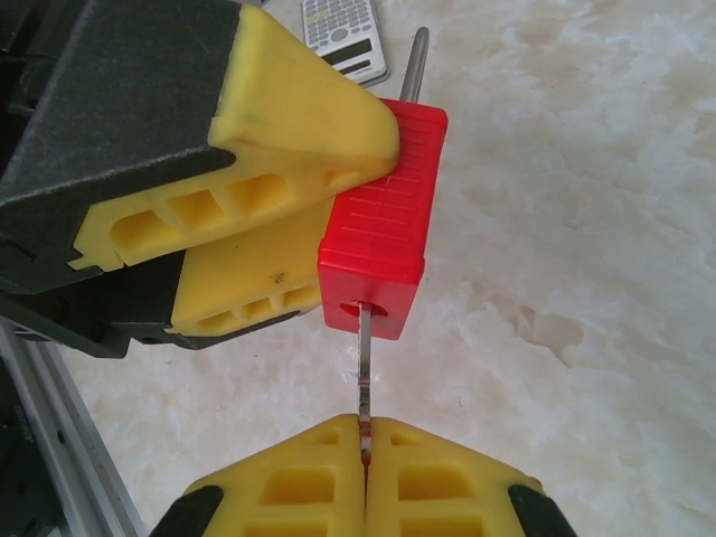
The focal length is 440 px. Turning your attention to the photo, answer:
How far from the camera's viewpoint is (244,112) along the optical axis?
7.3cm

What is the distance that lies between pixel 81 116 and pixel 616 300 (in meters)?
0.285

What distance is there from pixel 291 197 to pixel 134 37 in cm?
4.0

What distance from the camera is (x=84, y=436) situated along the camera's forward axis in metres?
0.370

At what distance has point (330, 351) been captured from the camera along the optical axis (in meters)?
0.314

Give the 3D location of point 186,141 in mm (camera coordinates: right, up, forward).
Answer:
(-27, 21, 70)

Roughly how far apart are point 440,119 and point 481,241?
22.5 cm

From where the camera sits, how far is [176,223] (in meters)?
0.082

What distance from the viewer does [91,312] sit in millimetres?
114

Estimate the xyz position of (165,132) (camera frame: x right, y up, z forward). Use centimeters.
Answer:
(-3.1, 2.3, 7.1)

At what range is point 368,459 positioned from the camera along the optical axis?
0.238 ft

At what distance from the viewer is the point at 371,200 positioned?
0.299 feet

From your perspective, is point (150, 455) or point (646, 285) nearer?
point (646, 285)

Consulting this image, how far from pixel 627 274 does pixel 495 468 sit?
251mm

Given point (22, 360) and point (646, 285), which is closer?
point (646, 285)

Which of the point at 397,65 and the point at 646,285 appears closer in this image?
the point at 646,285

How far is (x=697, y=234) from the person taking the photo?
0.881ft
